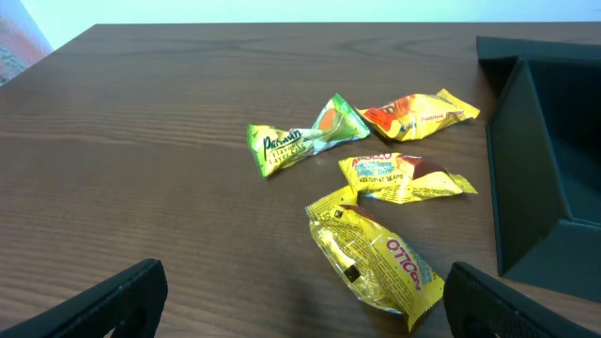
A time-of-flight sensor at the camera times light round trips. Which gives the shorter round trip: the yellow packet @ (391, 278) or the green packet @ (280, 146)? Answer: the yellow packet
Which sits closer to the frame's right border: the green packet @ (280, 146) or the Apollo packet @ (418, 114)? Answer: the Apollo packet
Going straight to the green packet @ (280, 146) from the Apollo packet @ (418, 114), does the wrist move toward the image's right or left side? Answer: left
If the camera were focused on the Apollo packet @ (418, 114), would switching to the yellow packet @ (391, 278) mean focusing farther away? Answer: no
